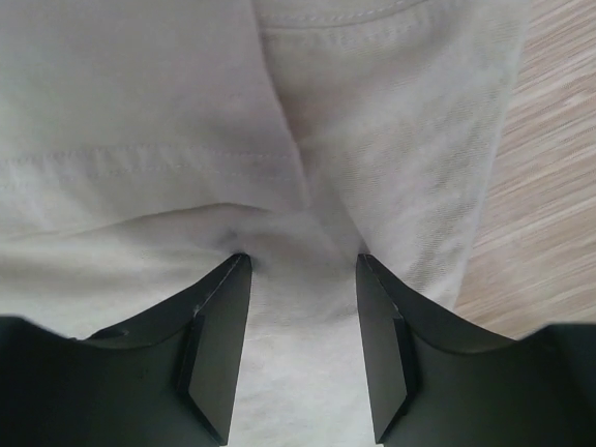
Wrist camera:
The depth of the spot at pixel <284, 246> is 150 mm.
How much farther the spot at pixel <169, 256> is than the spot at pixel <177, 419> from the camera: 76 mm.
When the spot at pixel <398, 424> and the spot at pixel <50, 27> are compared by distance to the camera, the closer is the spot at pixel <398, 424>.
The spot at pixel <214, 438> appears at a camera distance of 101 mm.
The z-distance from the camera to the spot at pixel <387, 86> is 117 mm.
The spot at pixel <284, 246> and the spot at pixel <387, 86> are 66 mm apart.
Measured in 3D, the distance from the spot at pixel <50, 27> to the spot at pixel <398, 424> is 131 mm.
